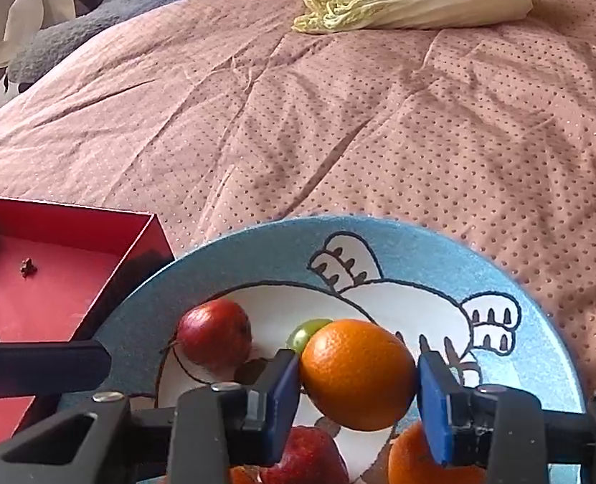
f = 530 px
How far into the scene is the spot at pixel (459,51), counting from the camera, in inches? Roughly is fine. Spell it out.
Fifteen inches.
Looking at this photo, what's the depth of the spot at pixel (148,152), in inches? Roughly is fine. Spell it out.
Fourteen inches.
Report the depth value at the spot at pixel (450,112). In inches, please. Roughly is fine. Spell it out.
Twelve inches.
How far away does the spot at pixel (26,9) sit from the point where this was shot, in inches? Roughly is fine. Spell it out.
Forty-three inches.
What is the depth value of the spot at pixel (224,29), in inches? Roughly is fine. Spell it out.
Twenty inches.
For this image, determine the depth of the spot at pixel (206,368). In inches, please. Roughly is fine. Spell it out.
Nine inches.
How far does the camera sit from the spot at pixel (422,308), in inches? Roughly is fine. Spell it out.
Nine inches.
